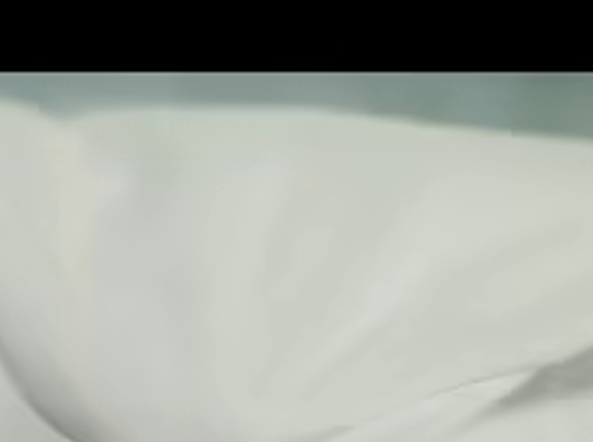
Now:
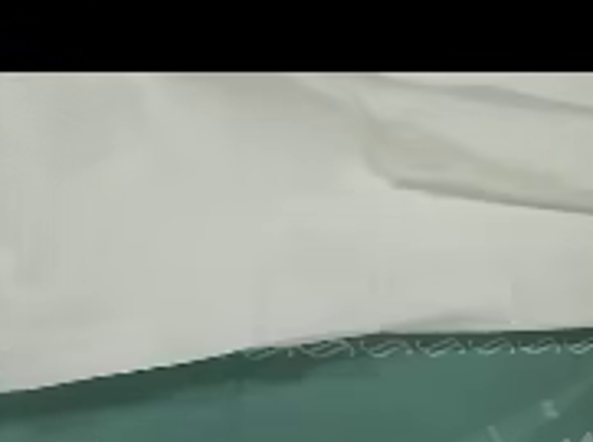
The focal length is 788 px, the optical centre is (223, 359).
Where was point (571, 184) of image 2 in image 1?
out of view
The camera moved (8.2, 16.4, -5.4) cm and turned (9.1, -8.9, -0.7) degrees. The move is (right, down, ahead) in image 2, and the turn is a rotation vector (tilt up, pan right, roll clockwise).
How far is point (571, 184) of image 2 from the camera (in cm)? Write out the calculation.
Same point in image 1: out of view, so can't triangulate
Depth by eye ≈ 42.9 cm
